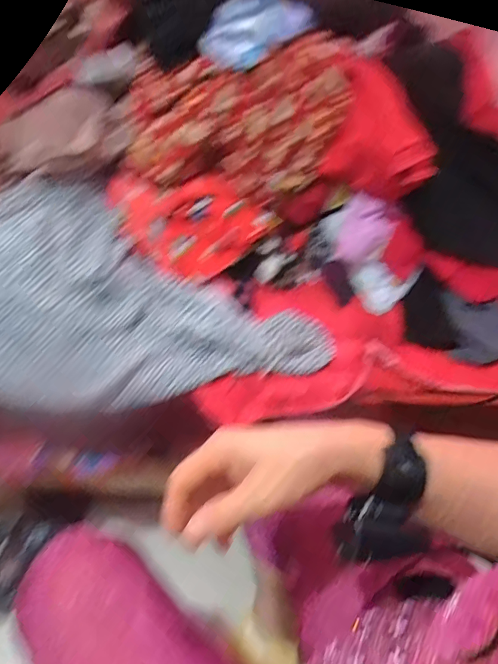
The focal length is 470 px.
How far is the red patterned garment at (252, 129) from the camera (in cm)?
59.4
